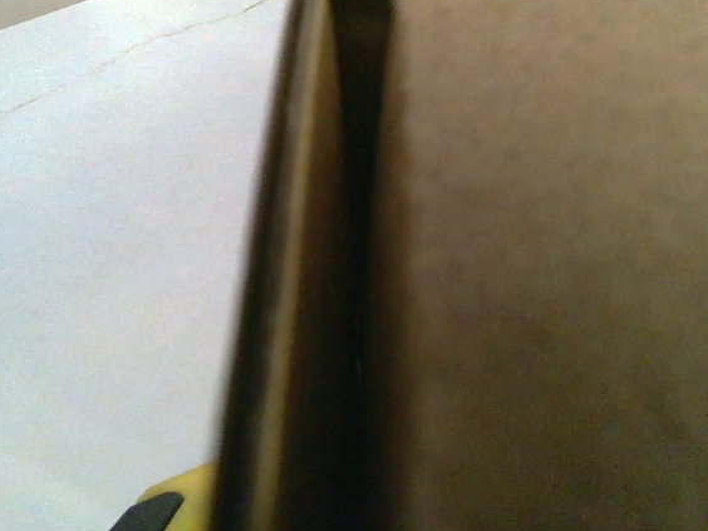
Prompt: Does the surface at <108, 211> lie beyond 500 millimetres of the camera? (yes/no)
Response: No

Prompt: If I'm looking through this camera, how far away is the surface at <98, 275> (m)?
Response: It's about 0.196 metres away.

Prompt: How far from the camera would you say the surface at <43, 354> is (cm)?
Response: Close to 17.9 centimetres.

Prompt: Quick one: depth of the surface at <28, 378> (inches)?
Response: Estimated at 6.8 inches.

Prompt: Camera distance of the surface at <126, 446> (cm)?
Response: Looks like 16.3 centimetres.

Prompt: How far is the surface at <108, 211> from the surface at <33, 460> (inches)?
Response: 4.0 inches

